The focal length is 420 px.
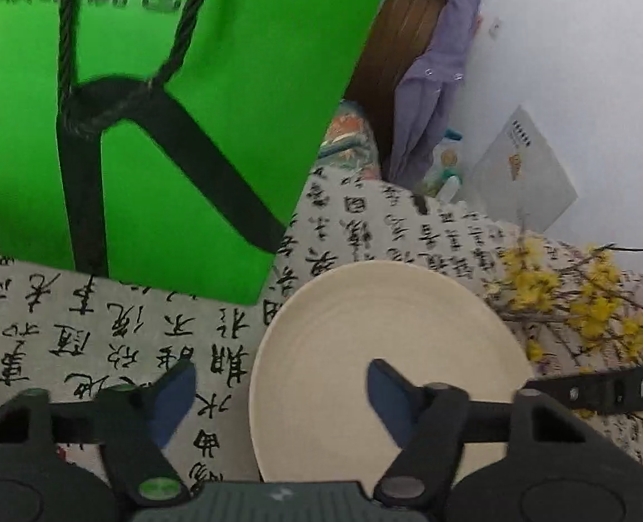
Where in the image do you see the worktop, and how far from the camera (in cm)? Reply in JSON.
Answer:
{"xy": [130, 335], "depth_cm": 20.6}

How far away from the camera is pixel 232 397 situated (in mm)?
208

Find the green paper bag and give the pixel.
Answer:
(174, 79)

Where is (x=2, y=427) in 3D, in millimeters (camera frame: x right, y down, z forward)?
(-68, 37, 65)

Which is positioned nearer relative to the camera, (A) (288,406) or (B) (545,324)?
(A) (288,406)

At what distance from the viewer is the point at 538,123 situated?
1.112 m

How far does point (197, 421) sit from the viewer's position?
19.4cm

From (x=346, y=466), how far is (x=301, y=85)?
187 mm

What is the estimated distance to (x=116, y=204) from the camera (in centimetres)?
17.8

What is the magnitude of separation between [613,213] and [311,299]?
0.928 meters

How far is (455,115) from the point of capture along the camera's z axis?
5.131 ft

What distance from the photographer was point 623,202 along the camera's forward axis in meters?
0.791

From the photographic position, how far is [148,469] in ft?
0.200

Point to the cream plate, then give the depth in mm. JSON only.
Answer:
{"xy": [389, 335], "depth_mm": 266}

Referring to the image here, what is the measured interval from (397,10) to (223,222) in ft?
2.279

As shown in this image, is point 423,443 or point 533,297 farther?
point 533,297

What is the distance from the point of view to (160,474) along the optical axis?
0.197 ft

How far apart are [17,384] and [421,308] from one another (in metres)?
0.257

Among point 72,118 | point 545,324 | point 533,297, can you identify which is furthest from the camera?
point 545,324

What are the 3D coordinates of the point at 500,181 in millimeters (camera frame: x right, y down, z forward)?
(587, -257, 1251)
